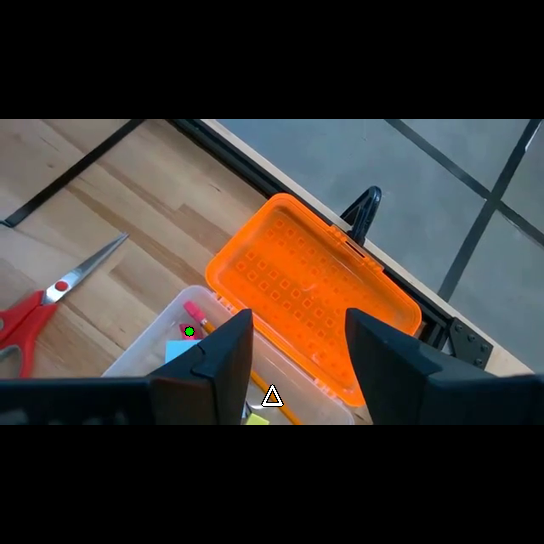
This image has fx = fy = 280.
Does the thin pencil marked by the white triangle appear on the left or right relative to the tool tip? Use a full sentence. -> In this image, the thin pencil marked by the white triangle sits on the gripper's left.
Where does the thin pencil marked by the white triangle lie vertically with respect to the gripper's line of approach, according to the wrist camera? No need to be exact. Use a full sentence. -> Looking through the wrist camera, the vertical separation between the gripper's forward line and the thin pencil marked by the white triangle is 0.17 m down.
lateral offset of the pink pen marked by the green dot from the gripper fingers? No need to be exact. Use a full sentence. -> In the left-right direction, the pink pen marked by the green dot is displaced from the claw by 0.10 m to the left.
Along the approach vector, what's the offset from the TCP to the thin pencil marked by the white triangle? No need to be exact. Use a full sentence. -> Ignoring sideways offset, the thin pencil marked by the white triangle is ahead of the fingertips along the gripper's pointing direction by 0.13 m.
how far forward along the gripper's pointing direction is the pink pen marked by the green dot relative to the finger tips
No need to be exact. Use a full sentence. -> Measured along the approach axis, the fingertips are short of the pink pen marked by the green dot by 0.15 m.
